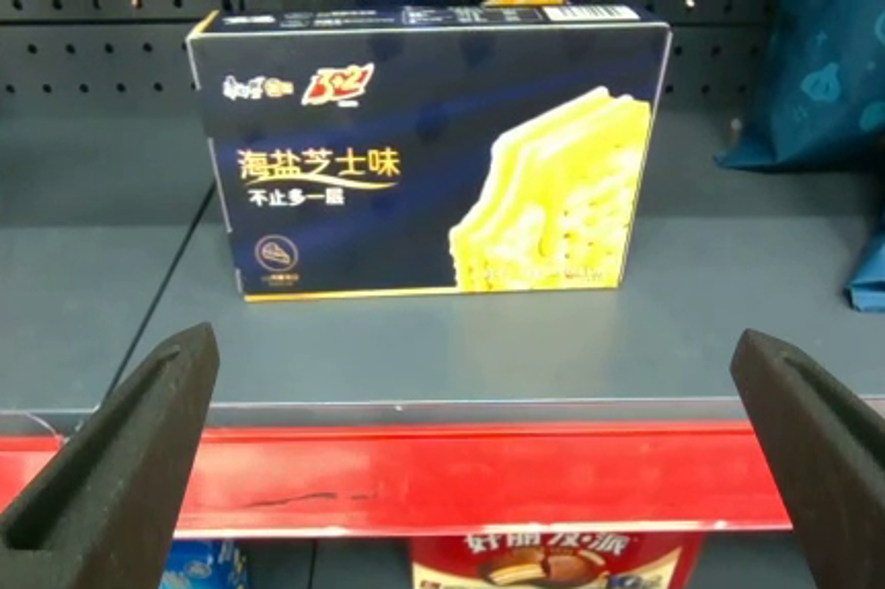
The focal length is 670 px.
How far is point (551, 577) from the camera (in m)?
0.675
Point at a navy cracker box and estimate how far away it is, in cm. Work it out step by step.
Position in the image: (428, 132)
Edges: (214, 157), (647, 143)
Apparent span = sqrt((647 - 214)**2 + (157 - 143)**2) = 433 px
Actual span ~ 18.4 cm
Depth = focal length * actual span / apparent span = 670 * 18.4 / 433 = 28.5 cm
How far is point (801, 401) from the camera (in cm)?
10.2
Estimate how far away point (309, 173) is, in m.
0.284
